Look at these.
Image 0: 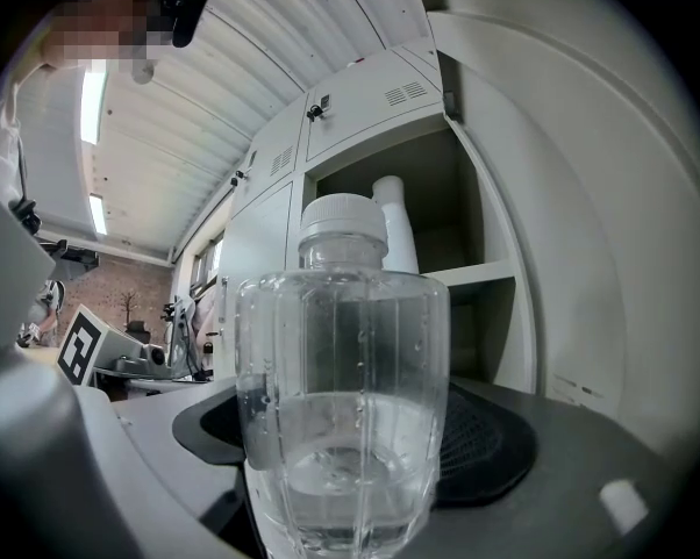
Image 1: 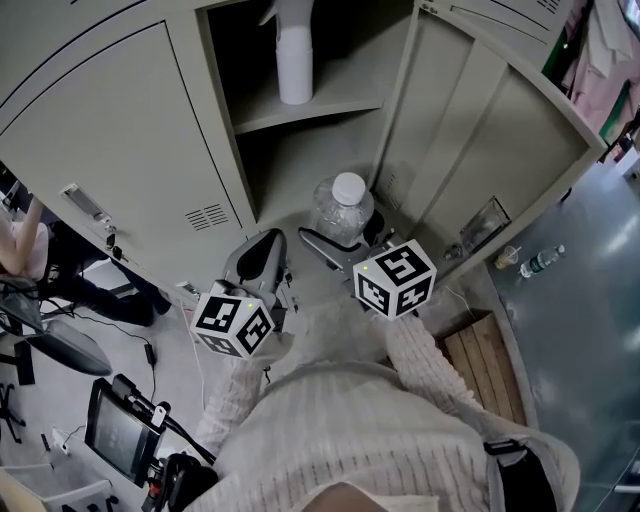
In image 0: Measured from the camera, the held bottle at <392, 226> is 261 mm away.
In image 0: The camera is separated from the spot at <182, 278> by 2527 mm.
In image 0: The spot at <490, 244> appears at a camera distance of 226 mm.
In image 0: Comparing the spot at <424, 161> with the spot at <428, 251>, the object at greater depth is the spot at <428, 251>.
